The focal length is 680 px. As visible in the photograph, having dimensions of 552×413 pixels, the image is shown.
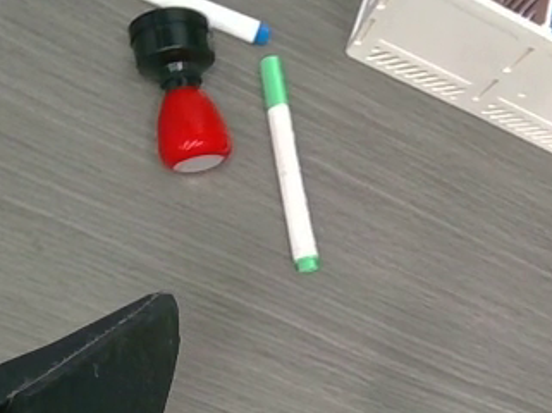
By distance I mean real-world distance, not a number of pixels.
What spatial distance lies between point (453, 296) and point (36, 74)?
24.8cm

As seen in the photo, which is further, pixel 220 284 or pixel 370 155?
pixel 370 155

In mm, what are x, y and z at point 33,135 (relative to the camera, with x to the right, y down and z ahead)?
(-115, -34, 348)

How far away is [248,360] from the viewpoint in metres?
0.337

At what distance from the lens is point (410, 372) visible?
0.354 meters

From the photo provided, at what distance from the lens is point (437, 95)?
41.0 cm

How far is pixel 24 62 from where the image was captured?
0.358 metres

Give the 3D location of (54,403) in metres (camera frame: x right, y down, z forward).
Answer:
(-0.031, 0.028, 0.099)

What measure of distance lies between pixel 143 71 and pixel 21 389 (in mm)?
278

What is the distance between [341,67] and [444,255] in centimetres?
12.7

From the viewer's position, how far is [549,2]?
341 mm

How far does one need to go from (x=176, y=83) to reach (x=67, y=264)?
0.333 feet

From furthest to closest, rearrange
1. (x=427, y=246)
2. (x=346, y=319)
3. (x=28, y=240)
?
(x=427, y=246) > (x=346, y=319) > (x=28, y=240)

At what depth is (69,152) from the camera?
350 mm

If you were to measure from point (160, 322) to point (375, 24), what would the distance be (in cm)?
27.3

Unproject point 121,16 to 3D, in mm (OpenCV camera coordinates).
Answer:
(-81, -101, 379)

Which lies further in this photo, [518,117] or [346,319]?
[518,117]

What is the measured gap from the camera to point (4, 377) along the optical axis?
0.333 feet

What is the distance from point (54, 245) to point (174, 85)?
0.315 feet

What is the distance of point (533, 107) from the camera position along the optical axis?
0.387 meters

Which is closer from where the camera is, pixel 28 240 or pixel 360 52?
pixel 28 240

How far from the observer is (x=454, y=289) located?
37.5cm

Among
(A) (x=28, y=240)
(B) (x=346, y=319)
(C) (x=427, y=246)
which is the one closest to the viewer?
(A) (x=28, y=240)
